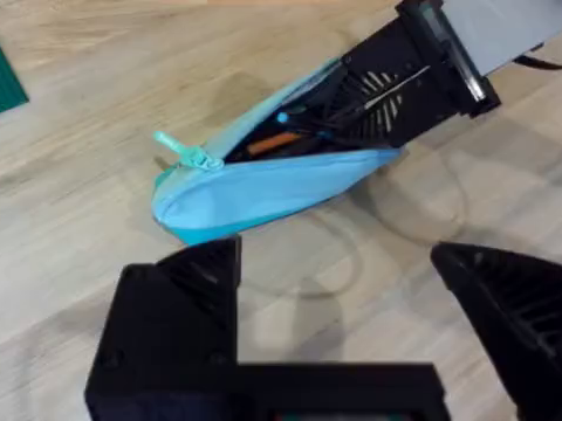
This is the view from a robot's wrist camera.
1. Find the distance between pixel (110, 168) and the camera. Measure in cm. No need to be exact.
40cm
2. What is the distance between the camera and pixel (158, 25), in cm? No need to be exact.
45cm
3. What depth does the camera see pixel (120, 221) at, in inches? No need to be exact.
15in
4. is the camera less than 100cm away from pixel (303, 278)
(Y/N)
Y
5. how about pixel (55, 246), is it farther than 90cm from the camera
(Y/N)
N
